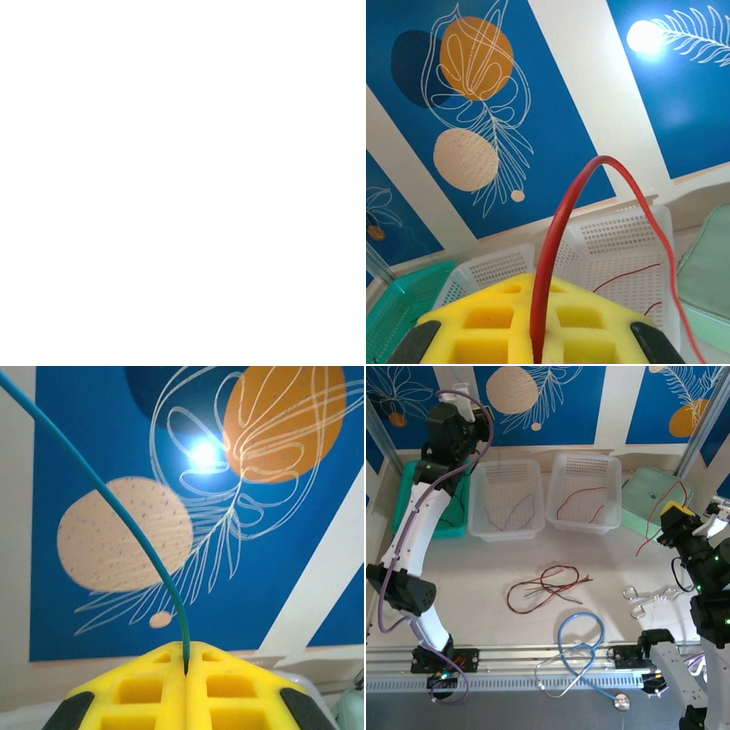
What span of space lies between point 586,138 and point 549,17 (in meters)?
0.249

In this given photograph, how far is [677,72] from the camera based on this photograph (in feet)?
1.856

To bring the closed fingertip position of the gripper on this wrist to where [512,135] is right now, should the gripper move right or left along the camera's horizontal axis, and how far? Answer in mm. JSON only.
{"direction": "left", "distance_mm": 77}

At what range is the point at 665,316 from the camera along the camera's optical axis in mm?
546

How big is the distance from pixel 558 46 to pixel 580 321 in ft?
1.896

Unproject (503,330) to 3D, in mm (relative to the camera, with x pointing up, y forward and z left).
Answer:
(-31, 61, 9)

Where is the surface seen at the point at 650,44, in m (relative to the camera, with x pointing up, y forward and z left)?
(0.249, 0.549, -0.185)

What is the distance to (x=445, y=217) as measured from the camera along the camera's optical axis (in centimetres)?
83.2

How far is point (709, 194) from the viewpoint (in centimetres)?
68.2

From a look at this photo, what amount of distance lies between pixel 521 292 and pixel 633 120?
59.4cm

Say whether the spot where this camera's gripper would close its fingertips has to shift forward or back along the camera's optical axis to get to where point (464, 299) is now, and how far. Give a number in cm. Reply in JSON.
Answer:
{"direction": "back", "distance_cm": 2.1}

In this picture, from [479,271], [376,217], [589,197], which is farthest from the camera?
[376,217]

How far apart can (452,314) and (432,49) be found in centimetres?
65.8

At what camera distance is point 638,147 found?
0.650m

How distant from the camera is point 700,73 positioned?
1.842 ft

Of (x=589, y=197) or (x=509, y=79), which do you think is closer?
(x=509, y=79)

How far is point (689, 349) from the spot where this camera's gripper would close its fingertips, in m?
0.511

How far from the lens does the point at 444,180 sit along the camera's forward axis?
30.23 inches

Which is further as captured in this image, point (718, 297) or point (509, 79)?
point (509, 79)

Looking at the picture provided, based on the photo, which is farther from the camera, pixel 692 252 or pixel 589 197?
pixel 589 197

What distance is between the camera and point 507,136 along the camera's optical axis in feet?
2.228

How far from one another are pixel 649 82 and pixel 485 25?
335 mm

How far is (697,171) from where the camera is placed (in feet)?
2.164

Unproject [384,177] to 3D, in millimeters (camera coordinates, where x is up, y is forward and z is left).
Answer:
(13, 791, 449)

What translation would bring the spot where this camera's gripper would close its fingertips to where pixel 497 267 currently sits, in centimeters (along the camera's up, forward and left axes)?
(-19.6, 70.2, 13.3)

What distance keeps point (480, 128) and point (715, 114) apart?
1.599 ft

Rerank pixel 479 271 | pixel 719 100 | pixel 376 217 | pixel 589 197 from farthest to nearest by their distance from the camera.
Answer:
1. pixel 376 217
2. pixel 479 271
3. pixel 589 197
4. pixel 719 100
